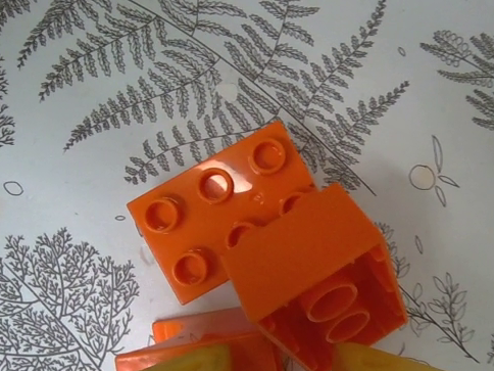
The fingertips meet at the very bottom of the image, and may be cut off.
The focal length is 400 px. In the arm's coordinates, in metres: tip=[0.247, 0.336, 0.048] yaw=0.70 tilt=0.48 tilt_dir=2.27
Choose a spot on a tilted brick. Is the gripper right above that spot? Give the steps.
Tilted brick: pixel (315, 272)
Going straight down, the gripper lands at: (282, 355)
Error right in the picture ≈ 0.007 m
Error up in the picture ≈ 0.023 m
Picture right, in the arm's axes = (cos(yaw), sin(yaw)) = (cos(0.70), sin(0.70)) = (0.765, 0.644)
Picture up, in the arm's axes = (-sin(yaw), cos(yaw)) = (-0.644, 0.765)
Move = error right × picture right + error up × picture up = 0.007 × (0.765, 0.644) + 0.023 × (-0.644, 0.765) = (-0.009, 0.022) m
New position = tip + move = (0.247, 0.336) + (-0.009, 0.022) = (0.238, 0.358) m
Length of the move = √((-0.009)² + 0.022²) = 0.024 m
Lined up (within 0.02 m)? 0.024 ≥ 0.02, so no
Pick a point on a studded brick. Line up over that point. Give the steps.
Studded brick: pixel (203, 220)
Going straight down, the gripper lands at: (282, 355)
Error right in the picture ≈ -0.020 m
Error up in the picture ≈ 0.034 m
Picture right, in the arm's axes = (cos(yaw), sin(yaw)) = (cos(0.70), sin(0.70)) = (0.765, 0.644)
Picture up, in the arm's axes = (-sin(yaw), cos(yaw)) = (-0.644, 0.765)
Move = error right × picture right + error up × picture up = -0.020 × (0.765, 0.644) + 0.034 × (-0.644, 0.765) = (-0.037, 0.013) m
New position = tip + move = (0.247, 0.336) + (-0.037, 0.013) = (0.210, 0.349) m
Length of the move = √((-0.037)² + 0.013²) = 0.039 m
Lined up to begin with (within 0.02 m)? 0.039 ≥ 0.02, so no
